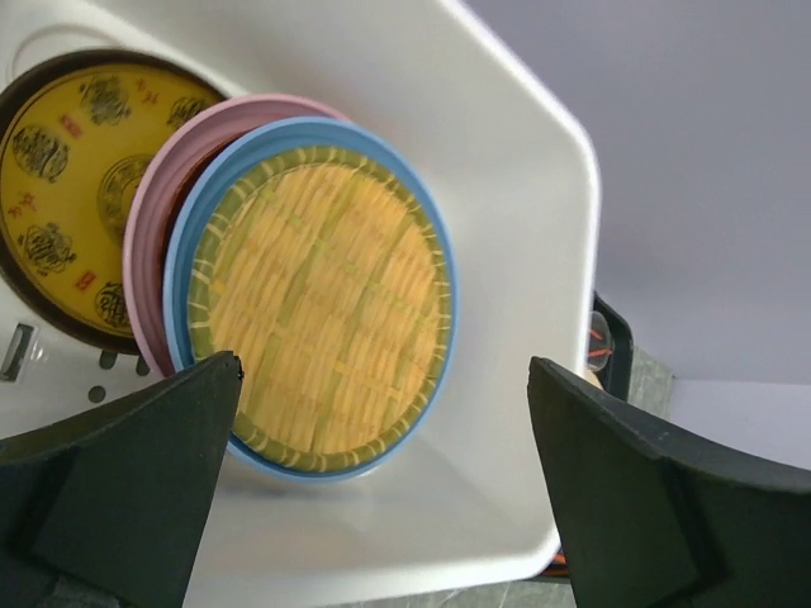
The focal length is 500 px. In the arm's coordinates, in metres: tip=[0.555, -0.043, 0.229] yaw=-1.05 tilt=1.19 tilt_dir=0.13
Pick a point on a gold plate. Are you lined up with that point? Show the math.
Gold plate: pixel (319, 271)
Spot straight below the gripper: (224, 370)
Error right in the picture ≈ 0.055 m
Error up in the picture ≈ 0.057 m
Picture right, in the arm's axes = (cos(yaw), sin(yaw)) = (cos(-1.05), sin(-1.05)) = (0.498, -0.867)
Picture up, in the arm's axes = (-sin(yaw), cos(yaw)) = (0.867, 0.498)
Move = error right × picture right + error up × picture up = 0.055 × (0.498, -0.867) + 0.057 × (0.867, 0.498) = (0.077, -0.019) m
Goal = tip + move = (0.555, -0.043) + (0.077, -0.019) = (0.632, -0.062) m
Distance to move = √(0.077² + (-0.019)²) = 0.079 m
Lined up (within 0.02 m)? 0.079 ≥ 0.02, so no
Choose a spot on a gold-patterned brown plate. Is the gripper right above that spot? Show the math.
Gold-patterned brown plate: pixel (89, 117)
Spot straight below the gripper: (224, 370)
Error right in the picture ≈ -0.060 m
Error up in the picture ≈ 0.118 m
Picture right, in the arm's axes = (cos(yaw), sin(yaw)) = (cos(-1.05), sin(-1.05)) = (0.498, -0.867)
Picture up, in the arm's axes = (-sin(yaw), cos(yaw)) = (0.867, 0.498)
Move = error right × picture right + error up × picture up = -0.060 × (0.498, -0.867) + 0.118 × (0.867, 0.498) = (0.072, 0.111) m
Goal = tip + move = (0.555, -0.043) + (0.072, 0.111) = (0.627, 0.068) m
Distance to move = √(0.072² + 0.111²) = 0.132 m
Lined up (within 0.02 m)? 0.132 ≥ 0.02, so no
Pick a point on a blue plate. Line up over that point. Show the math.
Blue plate: pixel (283, 136)
Spot straight below the gripper: (224, 370)
Error right in the picture ≈ 0.015 m
Error up in the picture ≈ 0.117 m
Picture right, in the arm's axes = (cos(yaw), sin(yaw)) = (cos(-1.05), sin(-1.05)) = (0.498, -0.867)
Picture up, in the arm's axes = (-sin(yaw), cos(yaw)) = (0.867, 0.498)
Move = error right × picture right + error up × picture up = 0.015 × (0.498, -0.867) + 0.117 × (0.867, 0.498) = (0.109, 0.045) m
Goal = tip + move = (0.555, -0.043) + (0.109, 0.045) = (0.664, 0.002) m
Distance to move = √(0.109² + 0.045²) = 0.118 m
Lined up already (within 0.02 m)? 0.118 ≥ 0.02, so no
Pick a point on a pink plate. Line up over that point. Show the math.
Pink plate: pixel (204, 136)
Spot straight below the gripper: (224, 370)
Error right in the picture ≈ -0.017 m
Error up in the picture ≈ 0.110 m
Picture right, in the arm's axes = (cos(yaw), sin(yaw)) = (cos(-1.05), sin(-1.05)) = (0.498, -0.867)
Picture up, in the arm's axes = (-sin(yaw), cos(yaw)) = (0.867, 0.498)
Move = error right × picture right + error up × picture up = -0.017 × (0.498, -0.867) + 0.110 × (0.867, 0.498) = (0.087, 0.070) m
Goal = tip + move = (0.555, -0.043) + (0.087, 0.070) = (0.642, 0.027) m
Distance to move = √(0.087² + 0.070²) = 0.112 m
Lined up already (within 0.02 m)? 0.112 ≥ 0.02, so no
